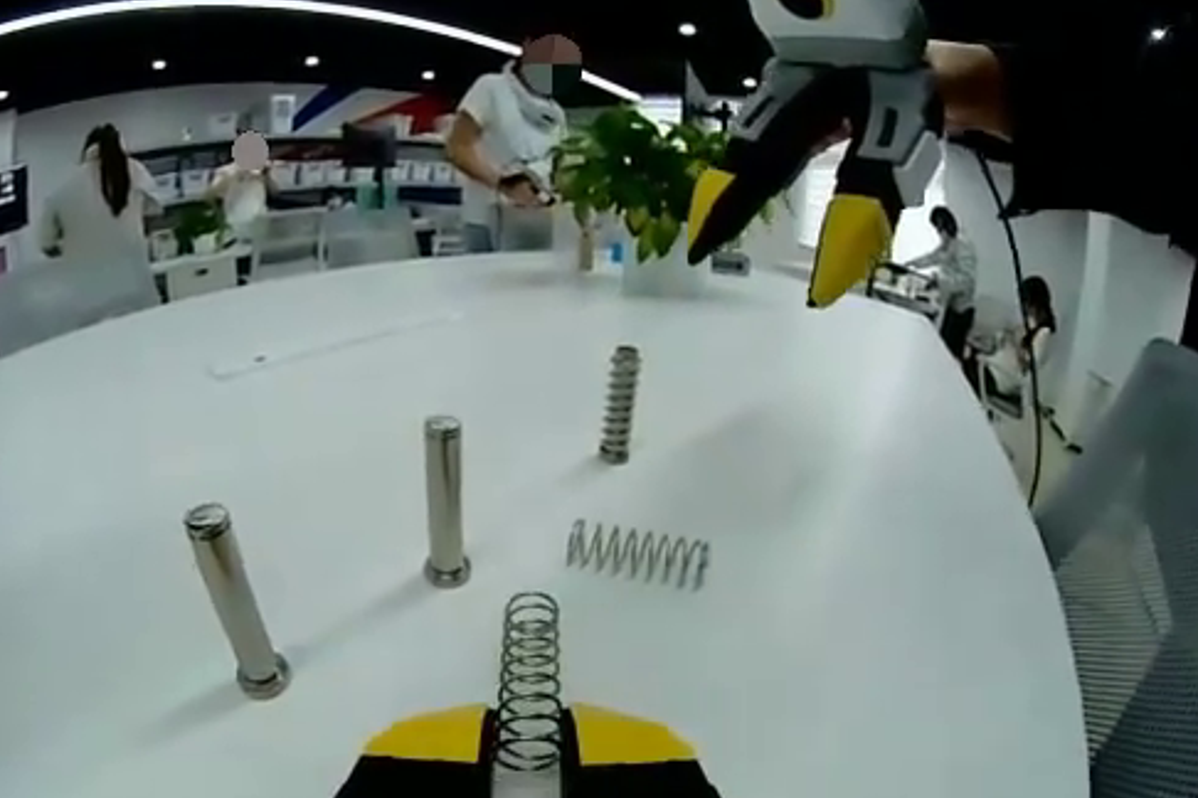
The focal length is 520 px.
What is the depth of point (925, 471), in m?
0.281
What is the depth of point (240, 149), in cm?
360.1
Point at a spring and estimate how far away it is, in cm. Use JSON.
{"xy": [617, 550], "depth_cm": 20.0}
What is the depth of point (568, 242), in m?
1.004
